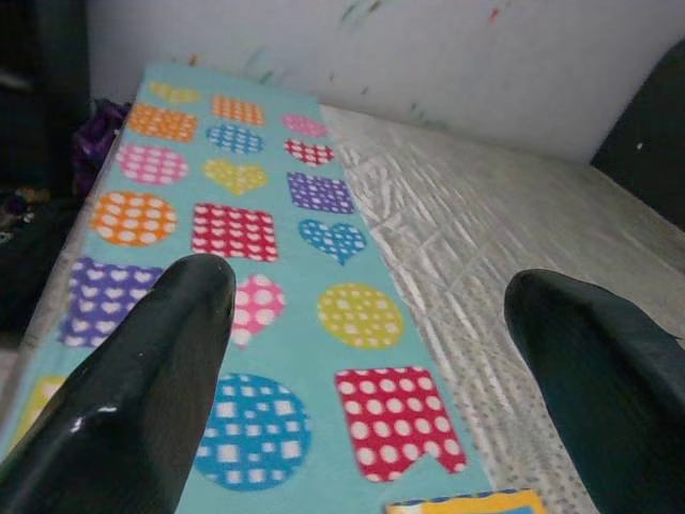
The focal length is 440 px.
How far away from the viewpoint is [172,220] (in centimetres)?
66.8

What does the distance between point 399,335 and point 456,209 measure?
498 mm

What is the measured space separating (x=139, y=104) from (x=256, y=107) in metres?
0.29

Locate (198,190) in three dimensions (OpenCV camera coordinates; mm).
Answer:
(-265, -116, 753)

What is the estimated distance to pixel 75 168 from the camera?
104.6 cm

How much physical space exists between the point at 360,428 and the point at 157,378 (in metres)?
0.45

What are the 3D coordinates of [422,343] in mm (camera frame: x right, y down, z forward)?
(101, 123, 624)

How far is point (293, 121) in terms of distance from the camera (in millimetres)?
1133

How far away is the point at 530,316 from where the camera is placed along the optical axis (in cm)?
9.4

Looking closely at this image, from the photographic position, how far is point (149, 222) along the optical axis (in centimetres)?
64.7

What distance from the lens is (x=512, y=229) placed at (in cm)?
103.4

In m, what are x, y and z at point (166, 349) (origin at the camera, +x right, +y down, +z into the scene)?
(-0.028, 0.014, 0.065)

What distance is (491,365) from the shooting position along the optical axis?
63.1 cm

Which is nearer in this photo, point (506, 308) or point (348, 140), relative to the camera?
point (506, 308)

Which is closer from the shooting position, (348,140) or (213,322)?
(213,322)

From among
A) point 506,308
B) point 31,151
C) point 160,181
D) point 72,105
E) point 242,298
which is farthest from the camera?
point 72,105

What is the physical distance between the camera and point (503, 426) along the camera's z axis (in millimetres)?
549

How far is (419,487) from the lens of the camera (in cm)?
44.4

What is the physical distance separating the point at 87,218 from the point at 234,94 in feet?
2.12

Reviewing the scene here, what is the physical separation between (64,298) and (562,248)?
99.7 cm

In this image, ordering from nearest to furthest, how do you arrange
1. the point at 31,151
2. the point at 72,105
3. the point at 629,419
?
the point at 629,419, the point at 31,151, the point at 72,105

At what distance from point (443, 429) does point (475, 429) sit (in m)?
0.05

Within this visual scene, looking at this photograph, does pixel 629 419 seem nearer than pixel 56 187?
Yes
